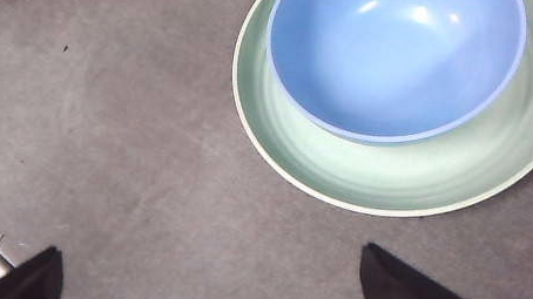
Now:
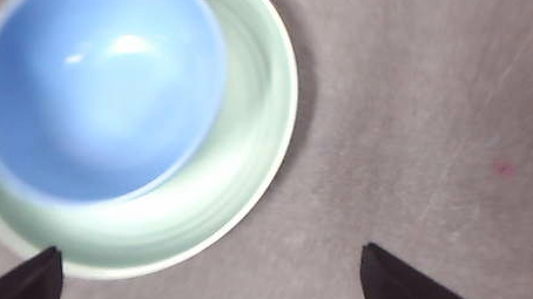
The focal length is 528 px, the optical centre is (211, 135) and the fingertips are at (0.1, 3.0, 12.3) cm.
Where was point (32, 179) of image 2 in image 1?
[292, 92]
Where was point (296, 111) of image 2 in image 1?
out of view
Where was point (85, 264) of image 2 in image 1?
[305, 184]
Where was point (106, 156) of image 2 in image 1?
[355, 104]
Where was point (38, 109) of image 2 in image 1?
[309, 43]
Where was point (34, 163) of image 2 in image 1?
[297, 84]
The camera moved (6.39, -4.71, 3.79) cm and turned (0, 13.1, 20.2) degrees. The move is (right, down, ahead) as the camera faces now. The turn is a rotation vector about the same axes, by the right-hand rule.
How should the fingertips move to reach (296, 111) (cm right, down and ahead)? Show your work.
Match in image 1: out of view, so can't triangulate
Estimated depth ≈ 30.9 cm
Right of the camera = (x - centre x) * depth / focal length = (296 - 211) * 30.9 / 528 = 5.0 cm
Down from the camera = (y - centre y) * depth / focal length = (111 - 135) * 30.9 / 528 = -1.4 cm
Offset = (right, down, depth) - fingertips = (5.0, -1.4, 30.9) - (0.1, 3.0, 12.3) = (4.9, -4.4, 18.6) cm
Between the fingers? no
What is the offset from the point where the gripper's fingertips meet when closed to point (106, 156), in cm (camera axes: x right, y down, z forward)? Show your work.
Match in image 1: (355, 104)
Lens distortion: small
Without the rotation = (355, 104) rotated by (0, -13.1, -20.2) degrees = (215, 79)
Shift in x = 215 - 106 = 109 px
Pixels from centre = 215 - 211 = 4 px
Depth = (focal length * move right - pixels from centre * move ahead) / shift = (528 * 6.39 - 4 * 3.79) / 109 = (3373.92 - 15.16) / 109 = 3358.76 / 109 = 30.8 cm
Right of the camera = (x - centre x) * depth / focal length = (106 - 211) * 30.8 / 528 = -6.1 cm
Down from the camera = (y - centre y) * depth / focal length = (156 - 135) * 30.8 / 528 = 1.2 cm
Offset = (right, down, depth) - fingertips = (-6.1, 1.2, 30.8) - (0.1, 3.0, 12.3) = (-6.2, -1.8, 18.5) cm
Between the fingers? no
